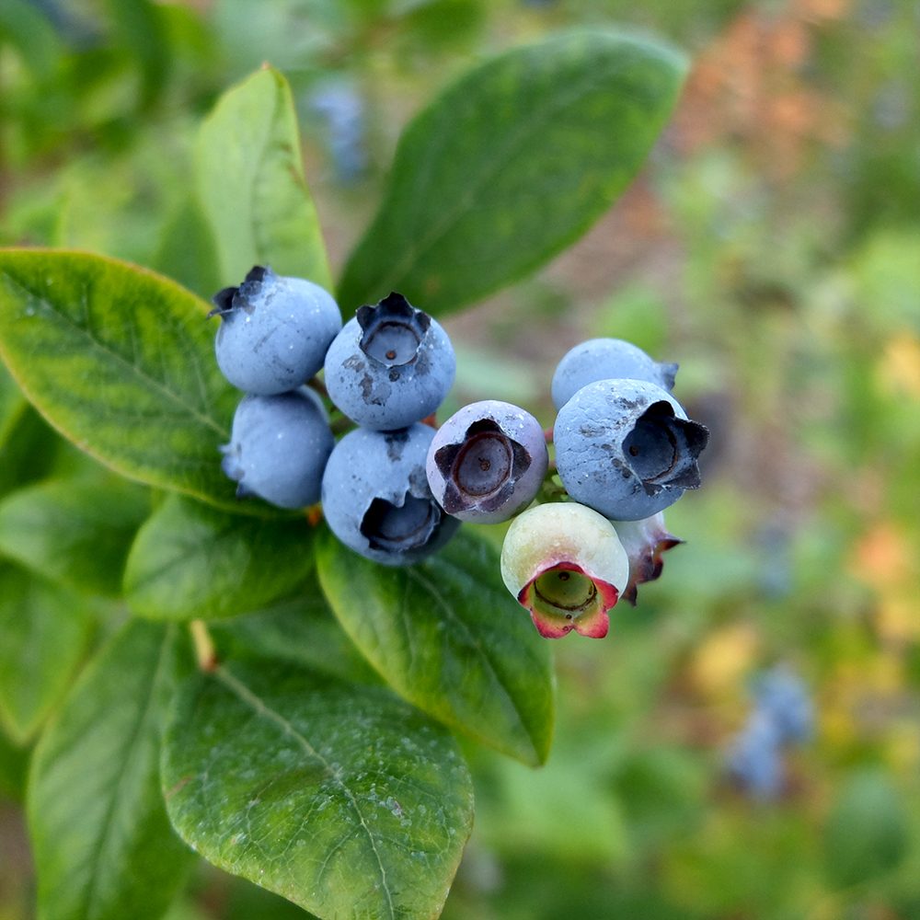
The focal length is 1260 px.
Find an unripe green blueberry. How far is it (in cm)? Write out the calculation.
Pixel: (565, 568)
Edges: (536, 506), (597, 638)
Size in the image = sqrt((597 - 536)^2 + (638 - 506)^2) = 145 px
True size: about 1.4 cm
Depth = focal length * true size / size in the image = 1260 * 1.4 / 145 = 12.2 cm
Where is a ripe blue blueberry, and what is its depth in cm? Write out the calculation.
Pixel: (627, 448)
Edges: (556, 426), (697, 472)
Size in the image = sqrt((697 - 556)^2 + (472 - 426)^2) = 148 px
True size: about 1.5 cm
Depth = focal length * true size / size in the image = 1260 * 1.5 / 148 = 12.8 cm
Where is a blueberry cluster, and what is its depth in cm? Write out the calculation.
Pixel: (461, 457)
Edges: (218, 362), (678, 542)
Size in the image = sqrt((678 - 218)^2 + (542 - 362)^2) = 494 px
True size: about 5.2 cm
Depth = focal length * true size / size in the image = 1260 * 5.2 / 494 = 13.3 cm
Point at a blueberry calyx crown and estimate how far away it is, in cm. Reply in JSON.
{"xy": [481, 467], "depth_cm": 12.8}
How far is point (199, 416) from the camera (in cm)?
15.7
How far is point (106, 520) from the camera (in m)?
0.181
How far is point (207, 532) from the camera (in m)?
0.157
